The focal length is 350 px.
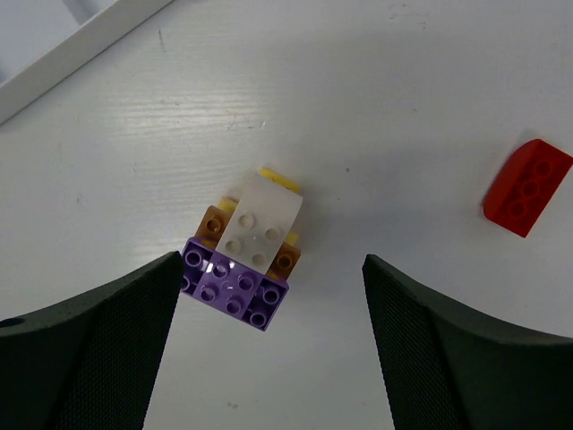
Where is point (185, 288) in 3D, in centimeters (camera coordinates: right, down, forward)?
(-5.5, 4.0, 19.5)

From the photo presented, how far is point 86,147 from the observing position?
0.257m

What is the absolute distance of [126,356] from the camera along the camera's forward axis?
9.9 cm

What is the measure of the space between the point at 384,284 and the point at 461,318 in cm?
3.9

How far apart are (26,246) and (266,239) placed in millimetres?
210

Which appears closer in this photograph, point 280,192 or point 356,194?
point 280,192

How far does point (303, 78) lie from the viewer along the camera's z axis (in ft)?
0.808

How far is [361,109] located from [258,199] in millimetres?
112

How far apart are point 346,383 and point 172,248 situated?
0.184m

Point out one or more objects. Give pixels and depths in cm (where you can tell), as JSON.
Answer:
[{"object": "purple brick", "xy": [235, 290], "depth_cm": 19.9}, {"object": "yellow brick", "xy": [279, 182]}, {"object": "pale beige brick", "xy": [261, 231], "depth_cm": 19.4}]

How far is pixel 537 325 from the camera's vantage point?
285 millimetres

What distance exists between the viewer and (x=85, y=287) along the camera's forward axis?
0.280 m

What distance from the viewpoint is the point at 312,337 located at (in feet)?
0.944

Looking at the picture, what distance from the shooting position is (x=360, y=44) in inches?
9.51

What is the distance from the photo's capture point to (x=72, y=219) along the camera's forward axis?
0.268 metres

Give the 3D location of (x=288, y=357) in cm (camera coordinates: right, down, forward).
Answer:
(0.3, 11.7, 29.2)

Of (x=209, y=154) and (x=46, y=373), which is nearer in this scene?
(x=46, y=373)
